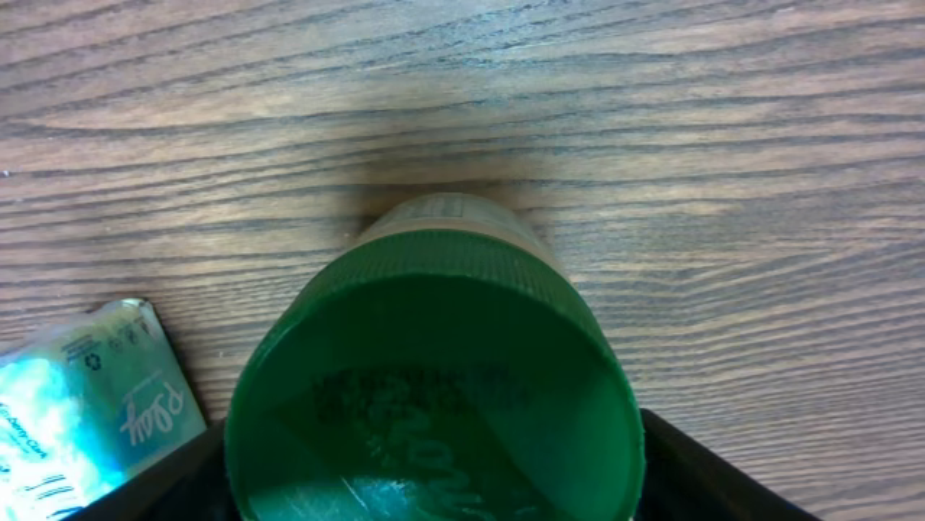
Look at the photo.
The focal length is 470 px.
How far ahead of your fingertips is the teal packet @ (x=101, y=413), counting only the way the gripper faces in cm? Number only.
2
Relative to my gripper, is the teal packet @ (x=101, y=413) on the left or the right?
left
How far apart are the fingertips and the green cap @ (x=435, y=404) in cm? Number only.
3
